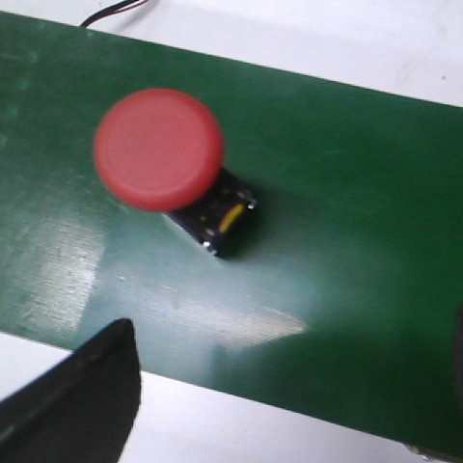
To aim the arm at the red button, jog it 1.6 inches left and 1.7 inches up.
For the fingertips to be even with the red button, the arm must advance 1.6 inches.
